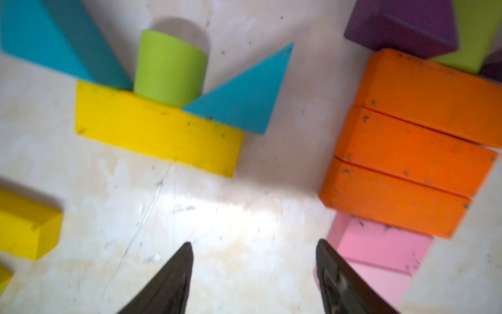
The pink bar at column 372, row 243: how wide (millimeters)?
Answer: 29 mm
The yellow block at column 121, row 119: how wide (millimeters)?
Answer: 27 mm
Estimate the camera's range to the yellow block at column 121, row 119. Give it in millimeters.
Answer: 94 mm
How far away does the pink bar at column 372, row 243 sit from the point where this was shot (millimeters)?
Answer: 115 mm
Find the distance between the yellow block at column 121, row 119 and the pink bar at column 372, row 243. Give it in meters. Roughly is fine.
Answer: 0.17 m
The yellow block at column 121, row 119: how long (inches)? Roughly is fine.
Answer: 3 in
